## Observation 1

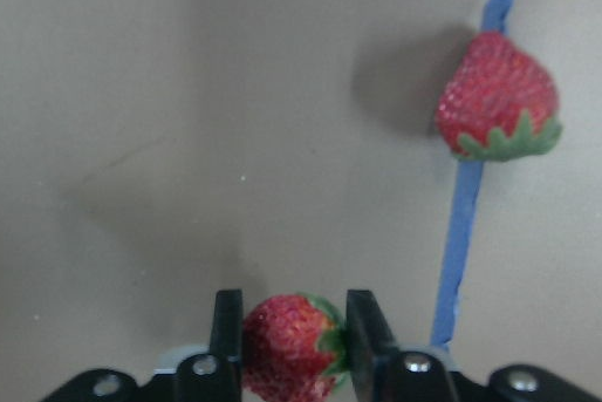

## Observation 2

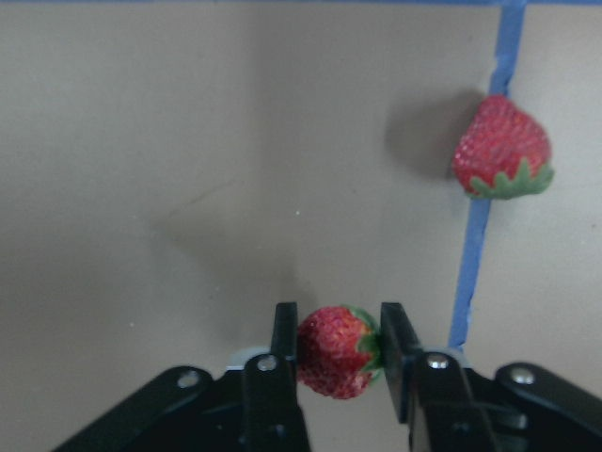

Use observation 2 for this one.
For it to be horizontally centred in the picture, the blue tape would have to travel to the left.
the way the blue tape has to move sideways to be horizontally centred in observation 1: left.
